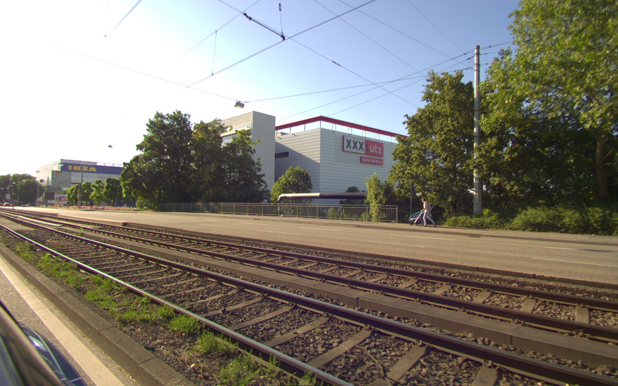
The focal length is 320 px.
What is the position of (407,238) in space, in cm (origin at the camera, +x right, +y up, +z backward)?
(494, -217, -1537)

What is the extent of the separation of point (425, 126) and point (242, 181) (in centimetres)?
2728

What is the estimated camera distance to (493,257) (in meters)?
9.48

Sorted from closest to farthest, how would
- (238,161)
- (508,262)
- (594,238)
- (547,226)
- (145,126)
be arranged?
1. (508,262)
2. (594,238)
3. (547,226)
4. (238,161)
5. (145,126)

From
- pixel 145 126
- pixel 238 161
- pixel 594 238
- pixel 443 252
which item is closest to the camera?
pixel 443 252

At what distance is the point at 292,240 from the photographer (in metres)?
13.8

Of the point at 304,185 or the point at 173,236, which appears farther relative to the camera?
the point at 304,185

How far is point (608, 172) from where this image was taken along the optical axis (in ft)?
56.1

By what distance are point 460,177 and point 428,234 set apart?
933 centimetres

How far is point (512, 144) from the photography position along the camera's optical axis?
19868 mm

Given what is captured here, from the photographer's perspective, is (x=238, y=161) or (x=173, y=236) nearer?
(x=173, y=236)

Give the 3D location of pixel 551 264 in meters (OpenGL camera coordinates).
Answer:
(6.51, -1.86, -8.45)

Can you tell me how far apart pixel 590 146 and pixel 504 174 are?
6049 mm

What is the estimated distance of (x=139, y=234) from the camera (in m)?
16.3

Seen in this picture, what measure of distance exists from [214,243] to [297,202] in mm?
44352

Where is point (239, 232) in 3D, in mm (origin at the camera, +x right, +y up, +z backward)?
(-3676, -2220, -18326)

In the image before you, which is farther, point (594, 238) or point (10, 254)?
point (594, 238)

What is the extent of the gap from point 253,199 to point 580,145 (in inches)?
1341

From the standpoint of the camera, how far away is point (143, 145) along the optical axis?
4952cm

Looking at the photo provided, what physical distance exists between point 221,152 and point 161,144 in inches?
371

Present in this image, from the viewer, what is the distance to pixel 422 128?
77.4 ft

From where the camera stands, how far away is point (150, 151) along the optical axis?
52.0m

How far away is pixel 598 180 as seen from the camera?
16525 millimetres
